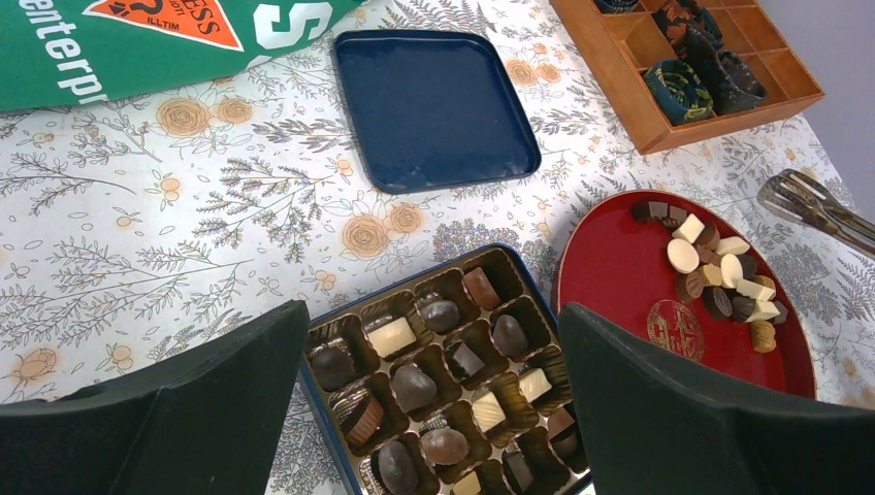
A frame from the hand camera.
**Question:** how far is the chocolate seen at (x=396, y=468) away from the gripper tips
**Answer:** I estimate 0.197 m.

**Question:** Should the hand be moved left or right to match up with the red plate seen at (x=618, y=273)?
**Answer:** Pretty sure it's right.

**Question:** Please estimate the fingertips' distance from the blue lid.
**Answer:** I estimate 0.325 m.

**Question:** tcp to the gold emblem along the approach axis, how far
**Answer:** 0.139 m along the approach axis.

**Question:** Do we move right or left to line up with the gold emblem?
**Answer:** Right, that's it.

**Question:** Along the direction of approach, how far does the red plate lie ahead of the tips?
**Answer:** The red plate: 0.189 m.

